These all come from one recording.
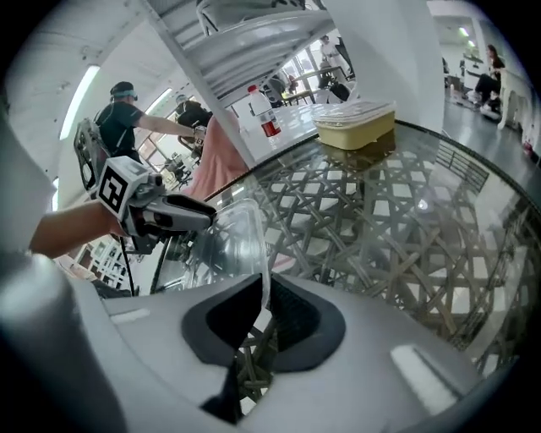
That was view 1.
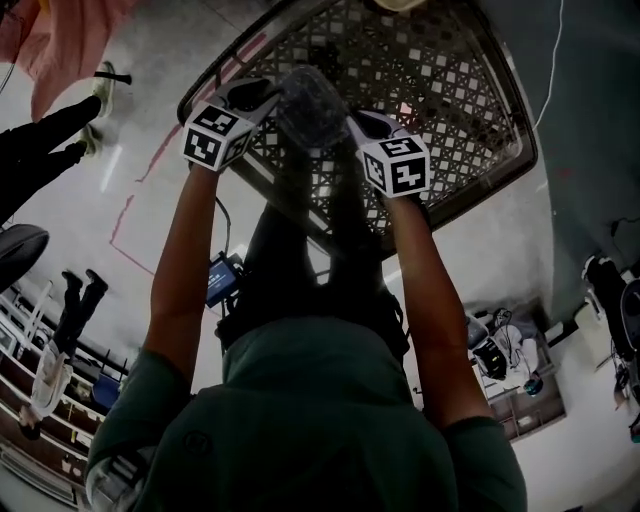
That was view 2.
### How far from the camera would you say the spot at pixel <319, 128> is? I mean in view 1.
21.6 cm

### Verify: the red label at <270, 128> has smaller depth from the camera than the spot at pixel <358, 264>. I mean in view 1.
no

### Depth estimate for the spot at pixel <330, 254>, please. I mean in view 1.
12.6 cm

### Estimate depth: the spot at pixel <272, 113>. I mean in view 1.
41.0 cm

